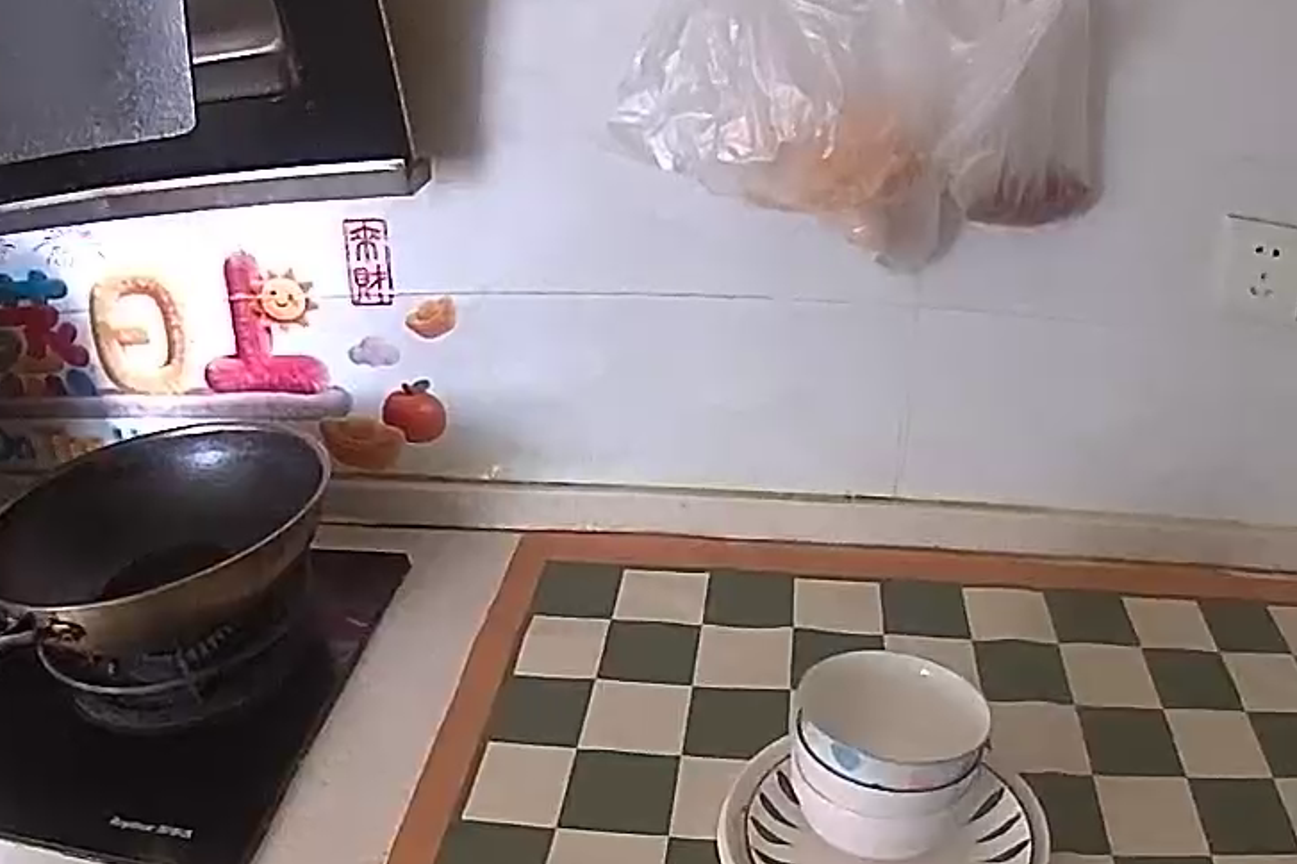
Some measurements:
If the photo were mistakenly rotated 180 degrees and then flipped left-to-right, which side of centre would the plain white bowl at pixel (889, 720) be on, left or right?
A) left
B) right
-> B) right
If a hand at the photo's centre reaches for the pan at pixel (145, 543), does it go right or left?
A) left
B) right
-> A) left
